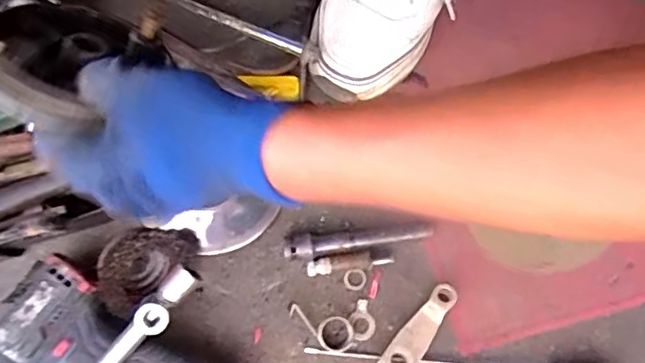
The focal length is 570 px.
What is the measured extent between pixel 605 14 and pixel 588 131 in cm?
41.3

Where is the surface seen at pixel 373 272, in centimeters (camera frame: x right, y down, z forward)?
(4.3, 7.6, 48.0)

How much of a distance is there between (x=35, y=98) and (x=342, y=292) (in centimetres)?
27.8

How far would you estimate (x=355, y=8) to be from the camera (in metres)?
0.49

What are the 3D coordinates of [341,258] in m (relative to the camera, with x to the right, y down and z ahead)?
(0.015, 0.063, 0.472)

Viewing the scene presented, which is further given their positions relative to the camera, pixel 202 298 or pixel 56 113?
pixel 202 298

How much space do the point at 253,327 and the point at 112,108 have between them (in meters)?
0.24

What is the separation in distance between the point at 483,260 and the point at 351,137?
0.28 m

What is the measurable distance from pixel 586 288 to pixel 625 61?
0.31 metres

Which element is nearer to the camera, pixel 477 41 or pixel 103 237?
pixel 103 237

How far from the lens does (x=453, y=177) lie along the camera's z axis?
240 millimetres

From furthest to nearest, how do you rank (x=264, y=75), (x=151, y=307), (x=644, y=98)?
(x=264, y=75) → (x=151, y=307) → (x=644, y=98)

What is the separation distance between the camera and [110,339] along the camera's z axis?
1.439 feet

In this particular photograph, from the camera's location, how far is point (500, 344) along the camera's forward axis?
465 mm

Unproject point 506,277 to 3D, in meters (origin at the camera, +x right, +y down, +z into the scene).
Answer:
(0.154, 0.081, 0.481)

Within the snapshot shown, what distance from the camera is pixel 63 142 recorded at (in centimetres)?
30.1

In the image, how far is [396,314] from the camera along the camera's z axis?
18.69 inches

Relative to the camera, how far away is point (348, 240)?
0.47 m

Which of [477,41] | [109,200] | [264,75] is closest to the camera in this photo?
[109,200]

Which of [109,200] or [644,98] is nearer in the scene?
[644,98]

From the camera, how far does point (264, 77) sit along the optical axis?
51.8 centimetres

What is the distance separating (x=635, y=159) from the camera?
0.686ft

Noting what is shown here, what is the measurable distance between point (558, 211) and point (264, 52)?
369 millimetres
